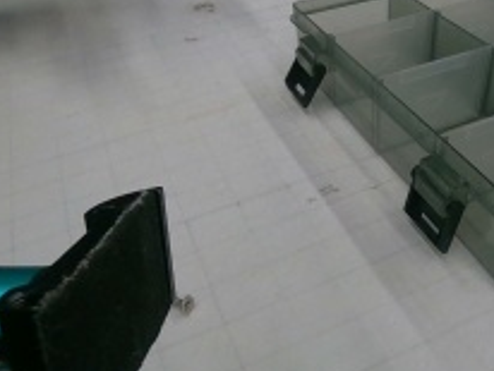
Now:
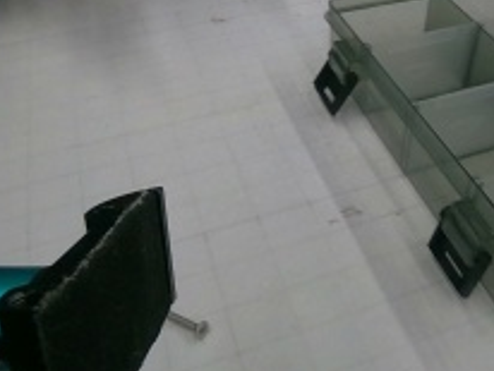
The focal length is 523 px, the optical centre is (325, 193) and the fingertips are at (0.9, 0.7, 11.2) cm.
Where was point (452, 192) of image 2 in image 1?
[420, 152]
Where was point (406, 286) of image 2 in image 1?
[386, 249]
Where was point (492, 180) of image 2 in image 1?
[457, 133]
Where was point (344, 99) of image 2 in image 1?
[314, 91]
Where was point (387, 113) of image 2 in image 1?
[358, 103]
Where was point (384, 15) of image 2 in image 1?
[348, 14]
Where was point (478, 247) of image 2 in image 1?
[449, 196]
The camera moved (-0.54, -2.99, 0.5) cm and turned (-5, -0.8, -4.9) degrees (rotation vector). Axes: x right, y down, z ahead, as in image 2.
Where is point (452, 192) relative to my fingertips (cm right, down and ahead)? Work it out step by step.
In image 1: (420, 152)
Lens distortion: small
Without the rotation = (420, 152) rotated by (5, 0.8, 4.9) degrees = (434, 114)
Parallax in y = 114 - 192 = -78 px
Pixels from centre = 114 - 193 = -79 px
Depth = (focal length * move down - pixels from centre * move ahead) / parallax = (523 * (-2.99) - (-79) * 0.5) / (-78) = (-1563.77 - (-39.5)) / (-78) = -1524.27 / (-78) = 19.5 cm
Right of the camera = (x - centre x) * depth / focal length = (452 - 325) * 19.5 / 523 = 4.7 cm
Down from the camera = (y - centre y) * depth / focal length = (192 - 193) * 19.5 / 523 = 0.0 cm
Offset = (right, down, depth) - fingertips = (4.7, 0.0, 19.5) - (0.9, 0.7, 11.2) = (3.8, -0.7, 8.3) cm
Is that point where the fingertips would close? no
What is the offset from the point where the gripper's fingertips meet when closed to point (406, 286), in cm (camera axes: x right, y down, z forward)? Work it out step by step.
In image 1: (386, 249)
Lens distortion: small
Without the rotation = (386, 249) rotated by (5, 0.8, 4.9) degrees = (390, 209)
Parallax in y = 209 - 286 = -77 px
Pixels from centre = 209 - 193 = 16 px
Depth = (focal length * move down - pixels from centre * move ahead) / parallax = (523 * (-2.99) - 16 * 0.5) / (-77) = (-1563.77 - 8) / (-77) = -1571.77 / (-77) = 20.4 cm
Right of the camera = (x - centre x) * depth / focal length = (406 - 325) * 20.4 / 523 = 3.2 cm
Down from the camera = (y - centre y) * depth / focal length = (286 - 193) * 20.4 / 523 = 3.6 cm
Offset = (right, down, depth) - fingertips = (3.2, 3.6, 20.4) - (0.9, 0.7, 11.2) = (2.3, 2.9, 9.2) cm
Is that point where the fingertips would close? no
